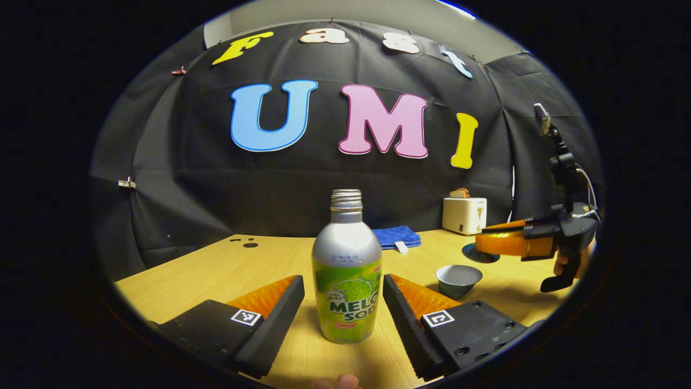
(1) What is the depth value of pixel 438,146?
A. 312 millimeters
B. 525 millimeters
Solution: B
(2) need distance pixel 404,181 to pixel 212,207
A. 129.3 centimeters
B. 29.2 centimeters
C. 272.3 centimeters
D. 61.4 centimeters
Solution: D
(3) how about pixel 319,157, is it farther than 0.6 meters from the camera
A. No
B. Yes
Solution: A
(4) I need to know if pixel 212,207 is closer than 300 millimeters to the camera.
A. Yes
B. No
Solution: B
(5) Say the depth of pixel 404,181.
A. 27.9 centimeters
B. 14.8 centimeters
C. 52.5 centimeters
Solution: C
